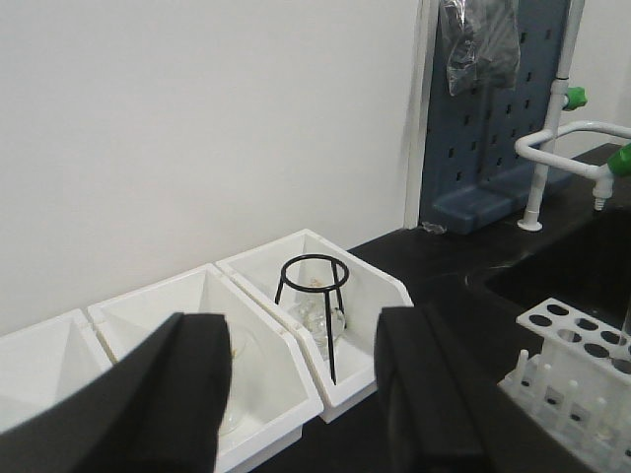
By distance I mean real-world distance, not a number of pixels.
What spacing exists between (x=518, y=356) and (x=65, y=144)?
0.60m

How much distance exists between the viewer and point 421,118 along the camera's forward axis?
2.832ft

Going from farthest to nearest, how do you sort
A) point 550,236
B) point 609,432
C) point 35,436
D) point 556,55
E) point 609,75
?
point 609,75
point 556,55
point 550,236
point 609,432
point 35,436

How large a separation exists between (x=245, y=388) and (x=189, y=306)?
0.13 metres

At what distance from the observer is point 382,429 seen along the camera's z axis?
526 millimetres

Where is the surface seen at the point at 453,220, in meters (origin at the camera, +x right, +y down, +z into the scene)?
(0.272, 0.010, 0.897)

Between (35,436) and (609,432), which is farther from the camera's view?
(609,432)

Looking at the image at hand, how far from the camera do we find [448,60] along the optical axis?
0.77 meters

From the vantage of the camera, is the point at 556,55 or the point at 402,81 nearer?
the point at 402,81

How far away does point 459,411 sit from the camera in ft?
0.28

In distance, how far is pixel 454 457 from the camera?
0.242 feet

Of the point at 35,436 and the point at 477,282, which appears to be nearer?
the point at 35,436

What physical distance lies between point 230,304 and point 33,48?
13.25 inches

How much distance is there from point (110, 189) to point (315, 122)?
0.31 metres

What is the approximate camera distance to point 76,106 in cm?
52.4

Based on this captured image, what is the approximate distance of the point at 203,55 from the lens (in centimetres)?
59.3

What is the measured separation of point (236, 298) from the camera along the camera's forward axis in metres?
0.56

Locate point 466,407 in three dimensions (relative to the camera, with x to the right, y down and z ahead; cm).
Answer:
(2.9, 3.5, 8.8)

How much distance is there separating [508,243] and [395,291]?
0.41 m

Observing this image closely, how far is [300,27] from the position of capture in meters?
0.66

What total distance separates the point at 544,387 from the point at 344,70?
0.50m

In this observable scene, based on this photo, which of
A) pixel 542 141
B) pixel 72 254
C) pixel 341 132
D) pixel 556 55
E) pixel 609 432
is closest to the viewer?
pixel 609 432

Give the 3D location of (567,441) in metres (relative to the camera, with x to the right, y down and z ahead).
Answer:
(0.266, 0.231, 0.496)
